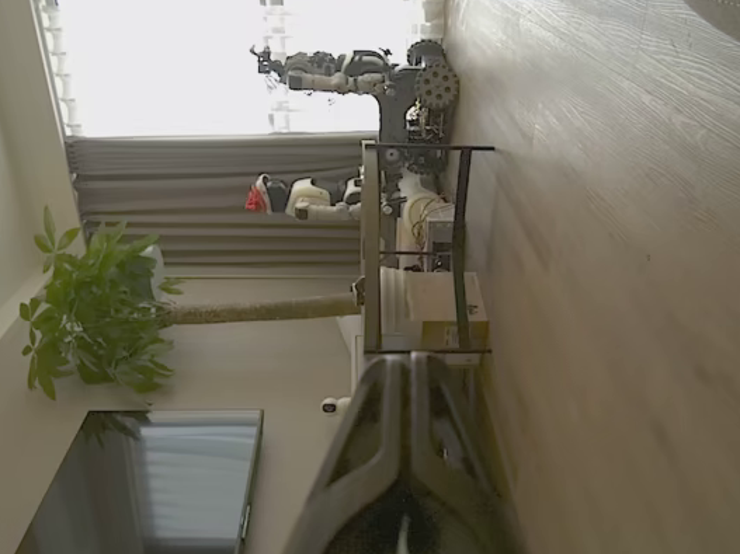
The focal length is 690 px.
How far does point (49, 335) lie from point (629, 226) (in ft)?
11.136

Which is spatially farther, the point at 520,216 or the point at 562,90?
the point at 520,216

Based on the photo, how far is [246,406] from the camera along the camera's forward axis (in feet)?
10.699

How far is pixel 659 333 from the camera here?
1156mm

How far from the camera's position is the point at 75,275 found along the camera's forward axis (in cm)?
391.6

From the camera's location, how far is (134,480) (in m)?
2.885

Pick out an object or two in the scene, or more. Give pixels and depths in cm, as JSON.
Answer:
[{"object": "plant", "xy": [94, 313], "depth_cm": 390.3}, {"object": "metal rack", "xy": [424, 239], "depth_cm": 315.5}]

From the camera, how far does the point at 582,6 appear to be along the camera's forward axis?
4.884ft

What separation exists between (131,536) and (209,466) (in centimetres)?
38.8

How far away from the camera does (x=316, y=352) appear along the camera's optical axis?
11.764 feet

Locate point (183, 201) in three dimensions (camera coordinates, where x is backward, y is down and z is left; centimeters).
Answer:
(-436.3, -46.2, 114.7)

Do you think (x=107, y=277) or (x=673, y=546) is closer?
(x=673, y=546)

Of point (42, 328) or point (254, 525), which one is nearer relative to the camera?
point (254, 525)

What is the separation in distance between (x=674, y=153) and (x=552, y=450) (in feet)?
3.338

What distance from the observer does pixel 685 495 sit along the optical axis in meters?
1.075

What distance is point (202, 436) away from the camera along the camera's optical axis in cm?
303.9

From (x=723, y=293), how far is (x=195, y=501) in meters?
2.294

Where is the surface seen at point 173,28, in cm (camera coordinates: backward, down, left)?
(-406.5, -143.2, 113.2)
